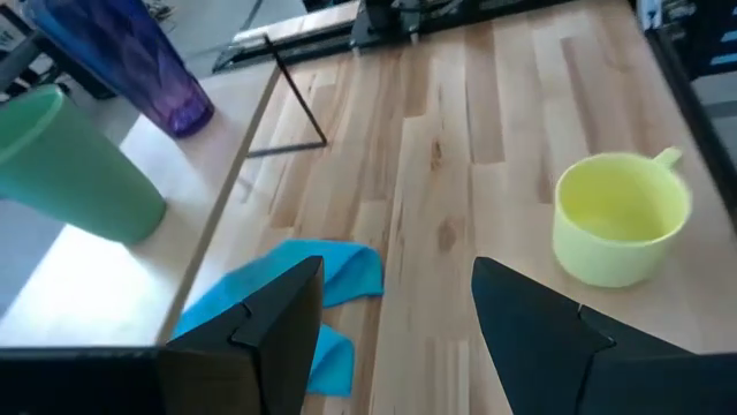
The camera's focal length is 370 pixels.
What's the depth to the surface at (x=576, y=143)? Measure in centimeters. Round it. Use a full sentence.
Measured from the camera, the surface at (x=576, y=143) is 42 cm away.

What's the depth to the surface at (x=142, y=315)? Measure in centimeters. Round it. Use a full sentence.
Measured from the camera, the surface at (x=142, y=315) is 28 cm away.

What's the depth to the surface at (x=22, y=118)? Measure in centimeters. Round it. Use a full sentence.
Measured from the camera, the surface at (x=22, y=118) is 29 cm away.

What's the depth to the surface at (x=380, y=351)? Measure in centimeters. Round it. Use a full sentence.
Measured from the camera, the surface at (x=380, y=351) is 36 cm away.

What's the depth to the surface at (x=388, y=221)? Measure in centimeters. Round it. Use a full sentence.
Measured from the camera, the surface at (x=388, y=221) is 44 cm away.

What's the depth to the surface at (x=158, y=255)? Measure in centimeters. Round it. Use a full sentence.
Measured from the camera, the surface at (x=158, y=255) is 32 cm away.

